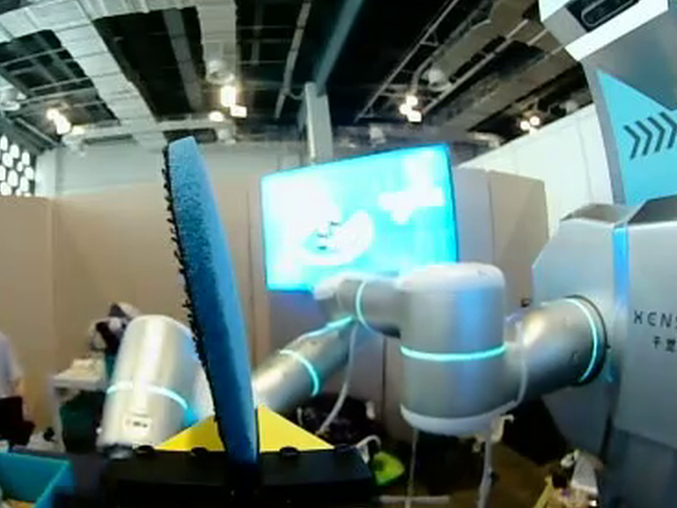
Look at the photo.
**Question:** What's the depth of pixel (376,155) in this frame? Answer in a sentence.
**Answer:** Relative to the camera, pixel (376,155) sits at a depth of 182 centimetres.

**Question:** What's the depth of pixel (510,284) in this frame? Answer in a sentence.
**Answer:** Relative to the camera, pixel (510,284) sits at a depth of 257 centimetres.

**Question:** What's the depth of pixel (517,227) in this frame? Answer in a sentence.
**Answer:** Relative to the camera, pixel (517,227) sits at a depth of 265 centimetres.

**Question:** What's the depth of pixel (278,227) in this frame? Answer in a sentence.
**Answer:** Relative to the camera, pixel (278,227) sits at a depth of 210 centimetres.

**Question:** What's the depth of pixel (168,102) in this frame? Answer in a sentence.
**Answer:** Relative to the camera, pixel (168,102) sits at a depth of 607 centimetres.

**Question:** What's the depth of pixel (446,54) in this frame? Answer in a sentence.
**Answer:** Relative to the camera, pixel (446,54) sits at a depth of 517 centimetres.

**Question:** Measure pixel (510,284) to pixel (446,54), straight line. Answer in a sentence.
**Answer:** The real-world distance between pixel (510,284) and pixel (446,54) is approximately 411 centimetres.

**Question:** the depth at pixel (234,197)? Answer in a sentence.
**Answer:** Pixel (234,197) sits 239 centimetres from the camera.

